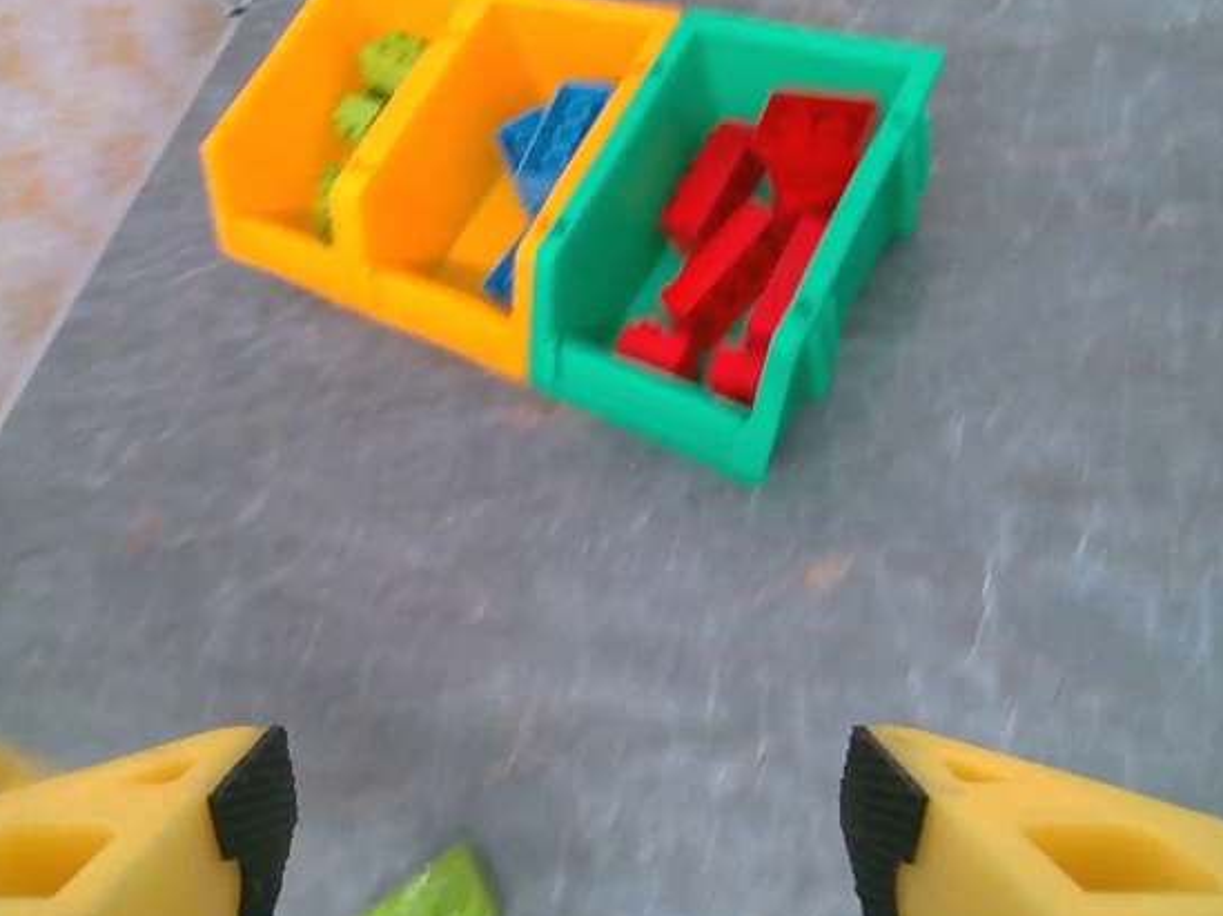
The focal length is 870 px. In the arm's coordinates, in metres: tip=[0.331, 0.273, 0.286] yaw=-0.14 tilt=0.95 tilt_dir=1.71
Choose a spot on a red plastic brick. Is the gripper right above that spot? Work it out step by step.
Red plastic brick: at (725, 172)
Going straight down, the gripper lands at: (833, 820)
Gap right in the picture ~ -0.008 m
Gap up in the picture ~ 0.278 m
Picture right, in the arm's axes = (cos(yaw), sin(yaw)) = (cos(-0.14), sin(-0.14)) = (0.990, -0.140)
Picture up, in the arm's axes = (-sin(yaw), cos(yaw)) = (0.140, 0.990)
Move = gap right * picture right + gap up * picture up = -0.008 * (0.990, -0.140) + 0.278 * (0.140, 0.990) = (0.031, 0.276) m
Goal = tip + move = (0.331, 0.273) + (0.031, 0.276) = (0.362, 0.549) m
Length of the move = sqrt(0.031**2 + 0.276**2) = 0.278 m
Lined up (within 0.02 m)? 0.278 >= 0.02, so no
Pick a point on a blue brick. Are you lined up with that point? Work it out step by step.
Blue brick: at (578, 105)
Going straight down, the gripper lands at: (833, 820)
Gap right in the picture ~ -0.076 m
Gap up in the picture ~ 0.334 m
Picture right, in the arm's axes = (cos(yaw), sin(yaw)) = (cos(-0.14), sin(-0.14)) = (0.990, -0.140)
Picture up, in the arm's axes = (-sin(yaw), cos(yaw)) = (0.140, 0.990)
Move = gap right * picture right + gap up * picture up = -0.076 * (0.990, -0.140) + 0.334 * (0.140, 0.990) = (-0.028, 0.341) m
Goal = tip + move = (0.331, 0.273) + (-0.028, 0.341) = (0.303, 0.614) m
Length of the move = sqrt((-0.028)**2 + 0.341**2) = 0.342 m
Lined up (within 0.02 m)? 0.342 >= 0.02, so no
